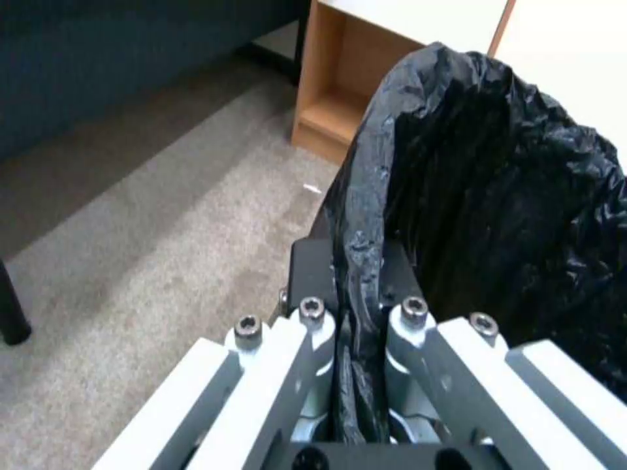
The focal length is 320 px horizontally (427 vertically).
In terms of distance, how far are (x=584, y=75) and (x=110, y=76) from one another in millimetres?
1159

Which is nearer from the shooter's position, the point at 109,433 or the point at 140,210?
the point at 109,433

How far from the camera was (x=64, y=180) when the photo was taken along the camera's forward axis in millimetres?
587

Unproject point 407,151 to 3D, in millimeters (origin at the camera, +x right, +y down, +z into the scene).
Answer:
(45, -30, 152)

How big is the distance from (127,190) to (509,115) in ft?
2.093

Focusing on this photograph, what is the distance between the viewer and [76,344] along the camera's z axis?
1.348ft

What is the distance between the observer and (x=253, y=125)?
2.878 ft

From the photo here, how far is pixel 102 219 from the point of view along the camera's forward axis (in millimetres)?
549

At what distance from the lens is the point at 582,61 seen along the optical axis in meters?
0.892

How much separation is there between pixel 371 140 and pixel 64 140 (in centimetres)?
76.5

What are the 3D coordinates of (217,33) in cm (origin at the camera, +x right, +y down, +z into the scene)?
(-17.4, -27.4, 57.6)

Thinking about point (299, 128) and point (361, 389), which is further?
point (299, 128)

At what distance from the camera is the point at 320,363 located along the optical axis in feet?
0.314

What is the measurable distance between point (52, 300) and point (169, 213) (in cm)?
20.8

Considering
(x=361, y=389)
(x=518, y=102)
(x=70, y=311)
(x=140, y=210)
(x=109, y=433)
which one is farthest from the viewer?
(x=140, y=210)

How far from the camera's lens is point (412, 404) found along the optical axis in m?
0.095

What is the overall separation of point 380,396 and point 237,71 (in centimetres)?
112.2

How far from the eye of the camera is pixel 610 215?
17.0cm

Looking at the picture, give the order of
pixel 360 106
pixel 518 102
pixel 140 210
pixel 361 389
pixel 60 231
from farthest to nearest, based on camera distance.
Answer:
pixel 360 106, pixel 140 210, pixel 60 231, pixel 518 102, pixel 361 389

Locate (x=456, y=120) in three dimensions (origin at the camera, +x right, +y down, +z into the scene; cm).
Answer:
(7.5, -4.4, 16.5)

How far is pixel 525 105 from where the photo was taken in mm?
171

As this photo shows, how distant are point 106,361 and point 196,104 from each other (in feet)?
2.019

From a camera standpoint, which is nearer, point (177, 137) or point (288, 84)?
point (177, 137)
